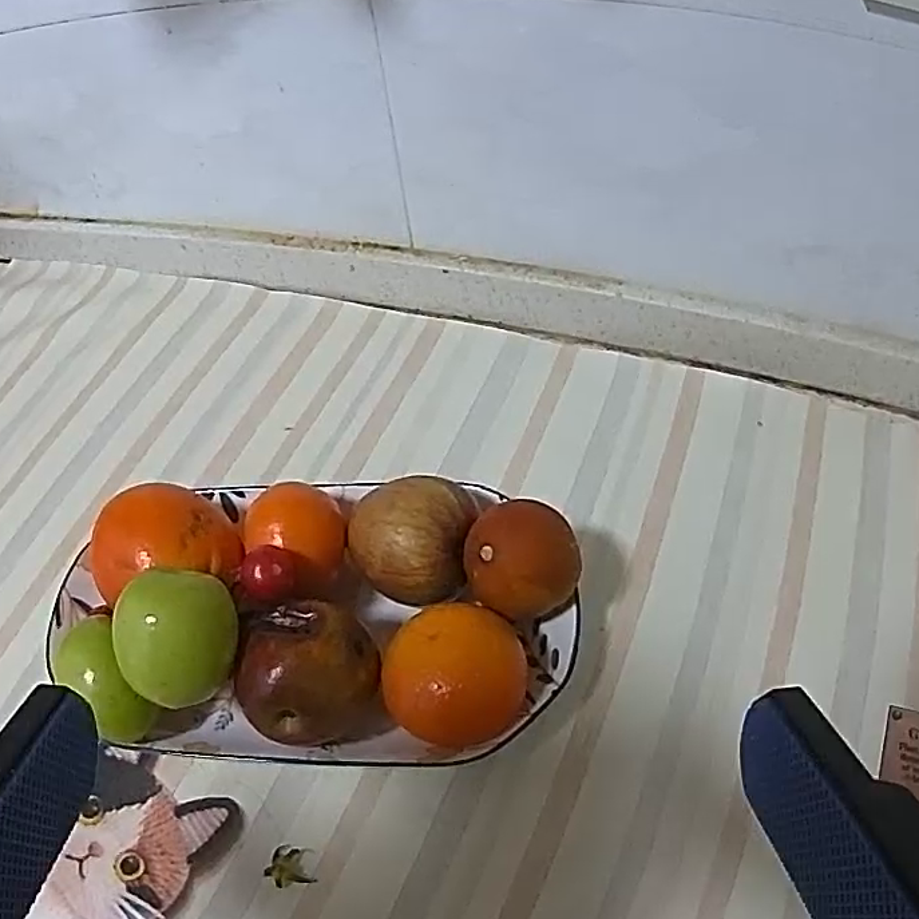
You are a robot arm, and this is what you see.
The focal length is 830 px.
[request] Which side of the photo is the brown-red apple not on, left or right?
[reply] right
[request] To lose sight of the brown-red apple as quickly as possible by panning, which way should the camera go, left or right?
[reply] right
